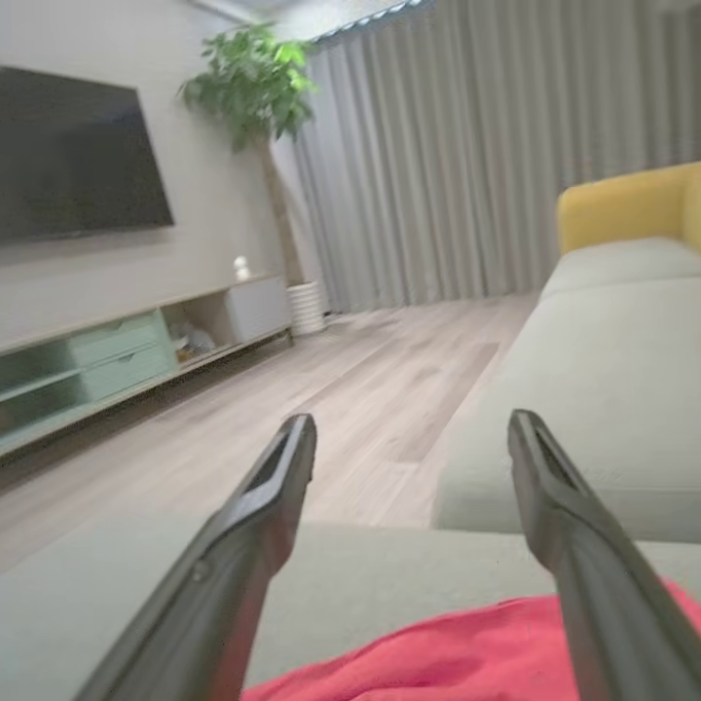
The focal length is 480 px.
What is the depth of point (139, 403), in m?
2.53
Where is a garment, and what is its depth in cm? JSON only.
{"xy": [485, 653], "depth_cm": 26.9}
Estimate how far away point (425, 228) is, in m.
3.59
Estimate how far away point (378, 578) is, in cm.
37.8
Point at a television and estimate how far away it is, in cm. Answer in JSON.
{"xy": [13, 144], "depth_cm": 190.1}
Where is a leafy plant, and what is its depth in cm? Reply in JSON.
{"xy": [251, 89], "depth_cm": 283.7}
